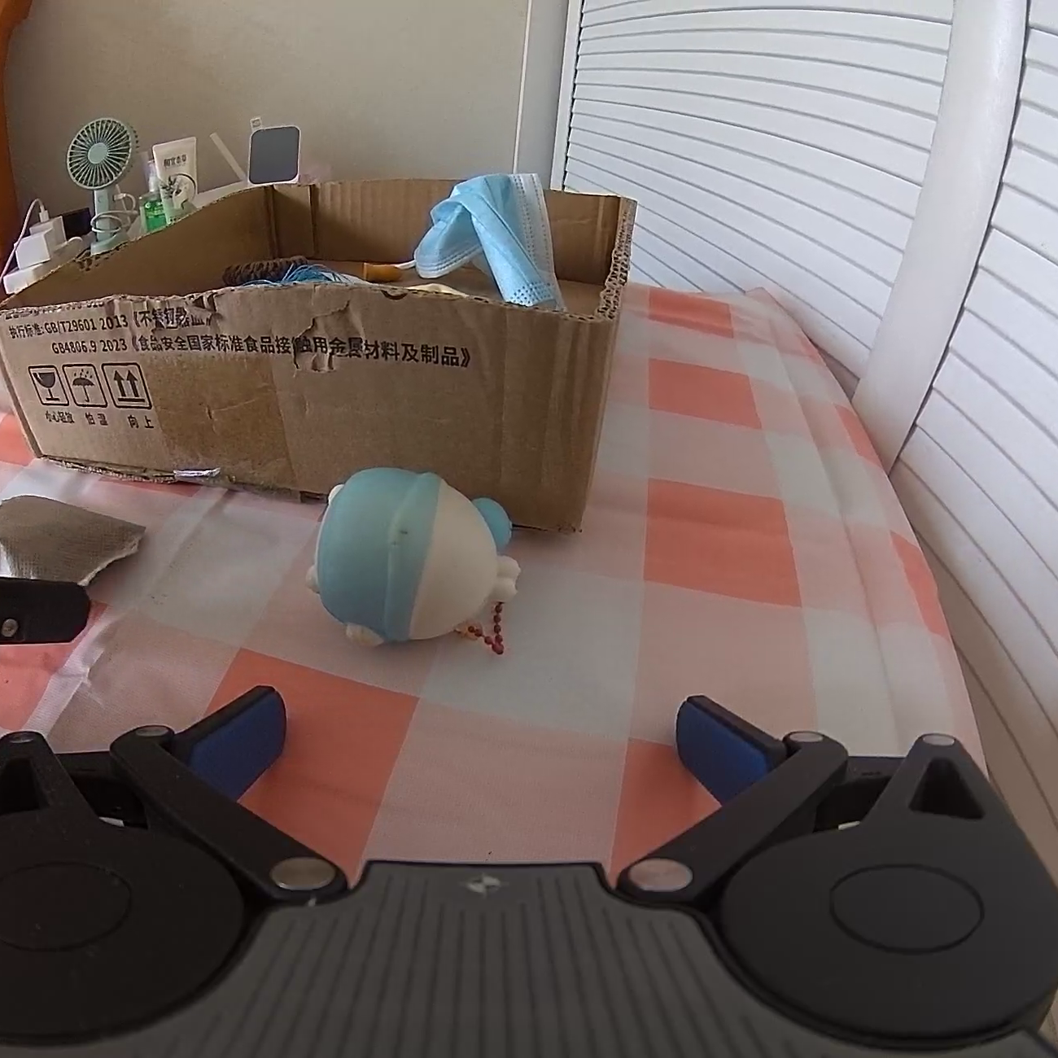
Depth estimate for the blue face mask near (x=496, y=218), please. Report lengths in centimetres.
Maybe 25.1 cm.

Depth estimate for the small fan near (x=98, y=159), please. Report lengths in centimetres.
Maybe 54.9 cm.

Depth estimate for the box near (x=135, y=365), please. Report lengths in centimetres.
Maybe 18.1 cm.

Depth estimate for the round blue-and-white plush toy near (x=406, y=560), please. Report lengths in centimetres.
Maybe 14.5 cm.

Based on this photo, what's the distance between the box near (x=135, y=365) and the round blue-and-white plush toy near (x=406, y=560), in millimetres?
It's about 129 mm.

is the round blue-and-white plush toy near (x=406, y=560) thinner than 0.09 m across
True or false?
true

